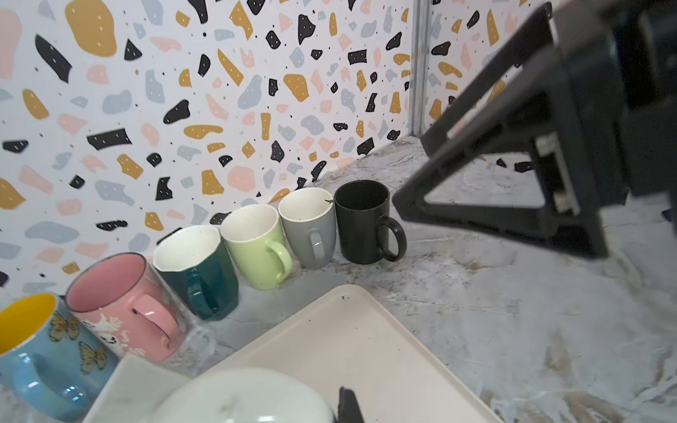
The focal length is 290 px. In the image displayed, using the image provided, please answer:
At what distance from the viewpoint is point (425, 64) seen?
0.769 meters

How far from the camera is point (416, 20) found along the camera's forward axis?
726mm

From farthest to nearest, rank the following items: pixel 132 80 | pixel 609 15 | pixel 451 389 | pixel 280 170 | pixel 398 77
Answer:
1. pixel 398 77
2. pixel 280 170
3. pixel 132 80
4. pixel 451 389
5. pixel 609 15

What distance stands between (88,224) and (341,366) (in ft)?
1.544

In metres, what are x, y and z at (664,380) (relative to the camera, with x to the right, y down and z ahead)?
(0.324, 0.157, 0.288)

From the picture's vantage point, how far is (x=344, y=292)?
40.9 centimetres

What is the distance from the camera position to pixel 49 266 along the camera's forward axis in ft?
1.484

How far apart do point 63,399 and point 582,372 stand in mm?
531

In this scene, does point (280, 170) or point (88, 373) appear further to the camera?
point (280, 170)

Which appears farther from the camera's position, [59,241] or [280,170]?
[280,170]

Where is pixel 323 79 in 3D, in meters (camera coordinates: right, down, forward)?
(-0.034, -0.256, 0.646)

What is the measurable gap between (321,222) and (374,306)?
0.129 metres

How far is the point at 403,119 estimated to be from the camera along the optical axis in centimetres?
83.5

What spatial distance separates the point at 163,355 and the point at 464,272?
1.381ft

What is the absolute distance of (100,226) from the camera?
48.1 centimetres

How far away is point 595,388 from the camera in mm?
287

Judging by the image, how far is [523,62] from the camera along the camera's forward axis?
157mm

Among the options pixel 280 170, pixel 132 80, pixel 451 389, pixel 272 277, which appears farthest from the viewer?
pixel 280 170

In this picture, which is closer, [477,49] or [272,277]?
[272,277]

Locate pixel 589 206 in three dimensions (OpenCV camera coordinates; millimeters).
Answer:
(80, -1, 97)

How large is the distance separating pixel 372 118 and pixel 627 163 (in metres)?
0.706

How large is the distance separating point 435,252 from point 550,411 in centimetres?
22.9

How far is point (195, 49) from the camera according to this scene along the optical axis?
0.487m
